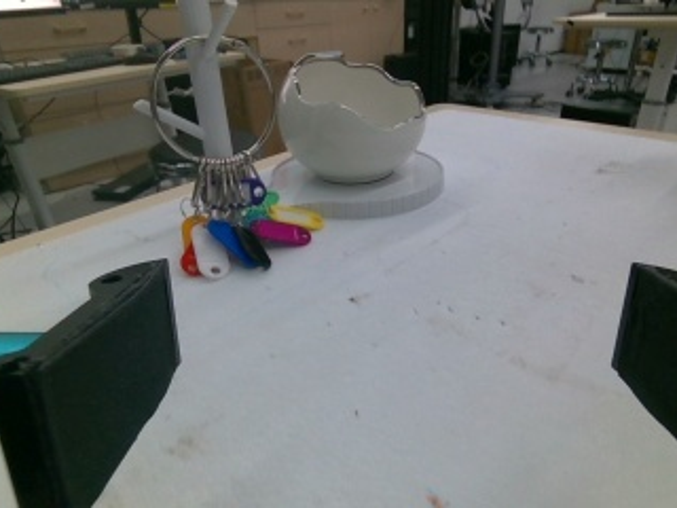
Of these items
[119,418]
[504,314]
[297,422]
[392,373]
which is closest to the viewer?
[119,418]

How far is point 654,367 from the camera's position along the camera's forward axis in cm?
8.0

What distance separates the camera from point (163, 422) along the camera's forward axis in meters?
0.21

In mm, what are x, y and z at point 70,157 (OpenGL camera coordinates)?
(-968, 349, -1677)

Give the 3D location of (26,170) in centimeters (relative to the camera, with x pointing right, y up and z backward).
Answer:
(-104.1, 27.9, -154.7)

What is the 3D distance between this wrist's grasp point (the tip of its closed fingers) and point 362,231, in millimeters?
253

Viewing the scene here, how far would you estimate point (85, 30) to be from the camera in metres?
2.07

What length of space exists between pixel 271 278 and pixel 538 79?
4.15m

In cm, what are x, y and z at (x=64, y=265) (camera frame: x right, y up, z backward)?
(-20.1, -0.9, -34.1)

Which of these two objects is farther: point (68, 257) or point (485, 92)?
point (485, 92)

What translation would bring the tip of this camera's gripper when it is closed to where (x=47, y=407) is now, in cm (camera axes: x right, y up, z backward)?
(-4.7, -1.1, 5.7)

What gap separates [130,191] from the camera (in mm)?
2166

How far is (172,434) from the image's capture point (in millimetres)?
203

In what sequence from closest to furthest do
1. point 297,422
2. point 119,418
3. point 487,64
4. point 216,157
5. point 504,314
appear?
point 119,418 → point 297,422 → point 504,314 → point 216,157 → point 487,64

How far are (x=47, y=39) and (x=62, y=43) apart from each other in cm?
5.5

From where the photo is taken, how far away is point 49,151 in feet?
5.33

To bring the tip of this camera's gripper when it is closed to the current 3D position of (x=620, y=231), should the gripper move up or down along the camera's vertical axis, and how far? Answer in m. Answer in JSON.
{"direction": "up", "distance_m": 0.025}

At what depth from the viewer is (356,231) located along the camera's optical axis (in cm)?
36.6

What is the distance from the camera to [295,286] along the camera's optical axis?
0.987 ft

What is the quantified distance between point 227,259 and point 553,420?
9.10 inches

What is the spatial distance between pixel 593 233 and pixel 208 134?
297mm

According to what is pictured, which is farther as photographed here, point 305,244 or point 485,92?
point 485,92

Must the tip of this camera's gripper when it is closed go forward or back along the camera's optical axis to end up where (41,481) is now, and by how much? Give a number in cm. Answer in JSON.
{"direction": "back", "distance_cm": 5.6}

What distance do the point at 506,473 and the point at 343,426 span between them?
69 millimetres

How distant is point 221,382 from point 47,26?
93.18 inches

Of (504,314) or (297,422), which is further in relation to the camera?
(504,314)

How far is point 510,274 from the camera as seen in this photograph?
0.990 feet
